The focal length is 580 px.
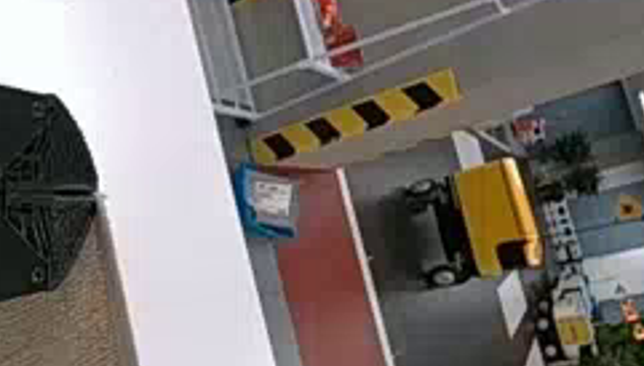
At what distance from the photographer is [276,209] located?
6.671 ft

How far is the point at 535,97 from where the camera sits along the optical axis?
7.736 feet

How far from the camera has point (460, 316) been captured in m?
4.59

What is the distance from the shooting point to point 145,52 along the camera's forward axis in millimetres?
437

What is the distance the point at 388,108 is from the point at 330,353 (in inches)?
42.24

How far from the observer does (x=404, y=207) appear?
4048 mm

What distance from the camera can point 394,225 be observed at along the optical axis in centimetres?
372.0

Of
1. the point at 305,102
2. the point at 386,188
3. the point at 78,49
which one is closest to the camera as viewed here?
the point at 78,49

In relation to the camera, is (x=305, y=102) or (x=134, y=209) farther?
(x=305, y=102)

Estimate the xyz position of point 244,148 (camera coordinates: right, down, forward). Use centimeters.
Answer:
(-29.6, -13.1, 218.2)

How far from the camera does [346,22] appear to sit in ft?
6.78

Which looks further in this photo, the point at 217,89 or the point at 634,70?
the point at 634,70

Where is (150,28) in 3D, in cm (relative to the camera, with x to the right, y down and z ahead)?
(-13.5, -12.2, 45.1)

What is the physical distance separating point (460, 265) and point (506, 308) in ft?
9.61

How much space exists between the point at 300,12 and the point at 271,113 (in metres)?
0.49

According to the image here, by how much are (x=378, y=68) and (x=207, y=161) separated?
4.982ft

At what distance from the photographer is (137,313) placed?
356 mm

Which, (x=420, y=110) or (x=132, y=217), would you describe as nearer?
(x=132, y=217)

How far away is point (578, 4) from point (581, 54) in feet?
0.54

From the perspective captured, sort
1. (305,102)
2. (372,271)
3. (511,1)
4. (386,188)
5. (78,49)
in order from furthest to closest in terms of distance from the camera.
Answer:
(386,188) → (372,271) → (305,102) → (511,1) → (78,49)

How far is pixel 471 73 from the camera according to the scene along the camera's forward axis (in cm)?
190.7

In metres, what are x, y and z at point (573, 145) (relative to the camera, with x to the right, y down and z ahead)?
(5.506, -0.821, 13.060)

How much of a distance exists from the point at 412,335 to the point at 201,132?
3.17 meters
